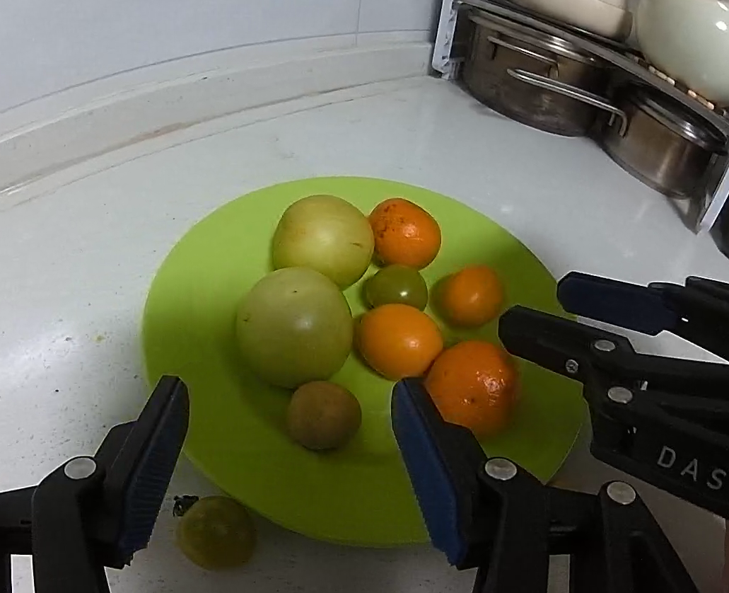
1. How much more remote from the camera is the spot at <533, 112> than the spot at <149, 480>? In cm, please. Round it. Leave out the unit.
37
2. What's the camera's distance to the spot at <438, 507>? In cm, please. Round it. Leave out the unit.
8
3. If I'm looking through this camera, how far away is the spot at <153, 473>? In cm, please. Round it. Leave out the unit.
8
